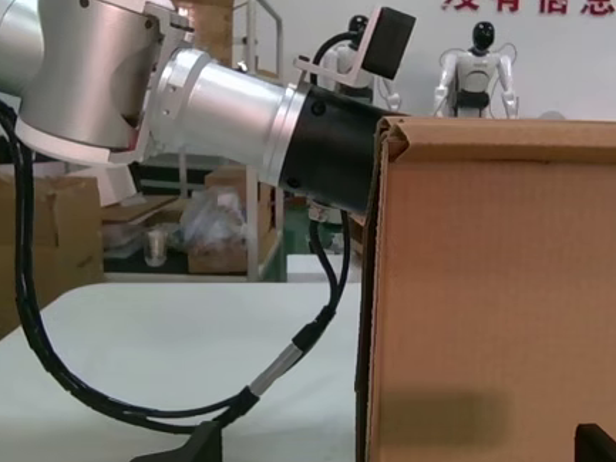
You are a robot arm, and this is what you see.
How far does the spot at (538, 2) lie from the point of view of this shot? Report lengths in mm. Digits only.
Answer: 4001
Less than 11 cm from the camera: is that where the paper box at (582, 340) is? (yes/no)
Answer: No.
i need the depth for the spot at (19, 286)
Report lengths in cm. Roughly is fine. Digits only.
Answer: 41
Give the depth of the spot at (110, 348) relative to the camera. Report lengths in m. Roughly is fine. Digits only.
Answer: 0.59
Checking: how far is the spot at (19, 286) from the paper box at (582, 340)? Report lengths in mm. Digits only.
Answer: 372
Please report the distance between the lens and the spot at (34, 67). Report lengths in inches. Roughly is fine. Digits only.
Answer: 14
